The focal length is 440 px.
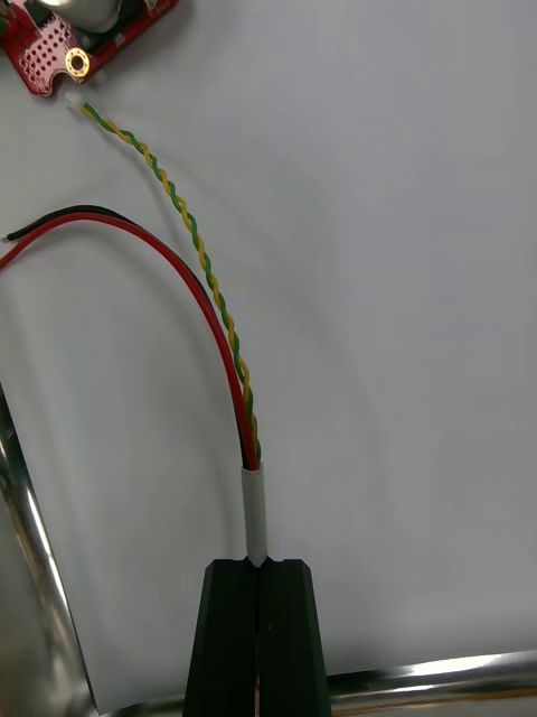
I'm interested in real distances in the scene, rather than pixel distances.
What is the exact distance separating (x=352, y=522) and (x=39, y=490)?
101mm

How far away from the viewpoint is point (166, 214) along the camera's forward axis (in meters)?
0.119

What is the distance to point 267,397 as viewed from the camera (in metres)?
0.131

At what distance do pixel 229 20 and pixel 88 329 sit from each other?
3.46 inches

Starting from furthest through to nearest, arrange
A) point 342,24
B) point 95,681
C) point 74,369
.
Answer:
point 95,681, point 74,369, point 342,24

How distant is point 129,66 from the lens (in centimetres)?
11.0

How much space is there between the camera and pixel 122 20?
0.101m

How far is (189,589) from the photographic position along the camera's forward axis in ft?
0.488

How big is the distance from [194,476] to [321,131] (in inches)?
4.14

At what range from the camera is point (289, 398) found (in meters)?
0.131

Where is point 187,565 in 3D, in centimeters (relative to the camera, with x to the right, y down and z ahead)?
(-2.4, 6.9, 14.6)

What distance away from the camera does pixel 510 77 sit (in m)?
0.110

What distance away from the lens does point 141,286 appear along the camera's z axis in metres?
0.124

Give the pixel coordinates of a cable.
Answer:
(255, 510)

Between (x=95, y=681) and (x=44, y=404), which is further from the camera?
(x=95, y=681)

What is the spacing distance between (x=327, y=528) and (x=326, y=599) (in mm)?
28

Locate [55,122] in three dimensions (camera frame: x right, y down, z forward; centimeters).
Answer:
(-5.3, -6.1, 11.4)

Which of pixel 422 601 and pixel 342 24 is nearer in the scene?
pixel 342 24
